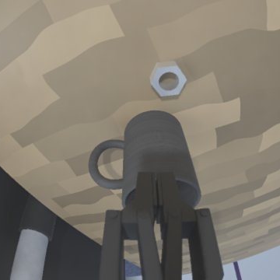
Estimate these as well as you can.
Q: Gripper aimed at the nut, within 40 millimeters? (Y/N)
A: Y.
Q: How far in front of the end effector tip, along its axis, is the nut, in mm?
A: 119
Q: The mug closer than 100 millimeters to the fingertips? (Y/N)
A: Y.
